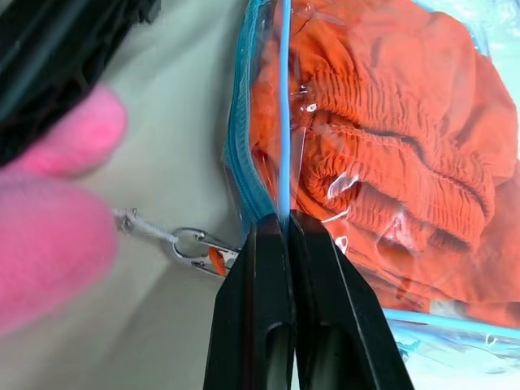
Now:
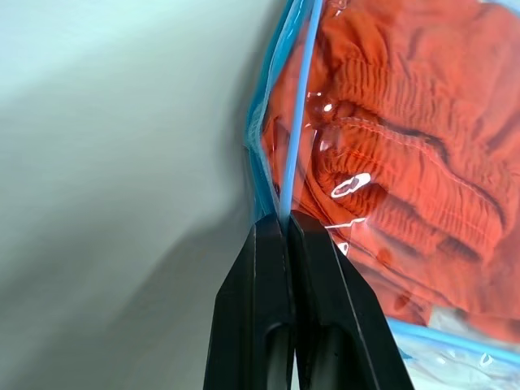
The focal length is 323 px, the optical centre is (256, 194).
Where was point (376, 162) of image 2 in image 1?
moved
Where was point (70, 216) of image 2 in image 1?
out of view
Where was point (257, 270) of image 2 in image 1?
on the gripper
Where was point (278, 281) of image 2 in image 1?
on the gripper
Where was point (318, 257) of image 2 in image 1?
on the gripper
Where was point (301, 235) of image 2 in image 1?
on the gripper
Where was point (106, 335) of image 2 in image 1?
out of view
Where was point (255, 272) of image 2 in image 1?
on the gripper
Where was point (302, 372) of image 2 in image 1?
on the gripper
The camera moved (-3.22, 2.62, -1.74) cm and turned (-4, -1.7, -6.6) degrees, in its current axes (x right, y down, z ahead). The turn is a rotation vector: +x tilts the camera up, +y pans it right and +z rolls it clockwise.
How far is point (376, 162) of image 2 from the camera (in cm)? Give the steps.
Match in image 1: it moved, so can't triangulate
Depth by eye ≈ 11.5 cm
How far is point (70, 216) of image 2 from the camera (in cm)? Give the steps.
Match in image 1: out of view, so can't triangulate
Depth by eye ≈ 10.0 cm
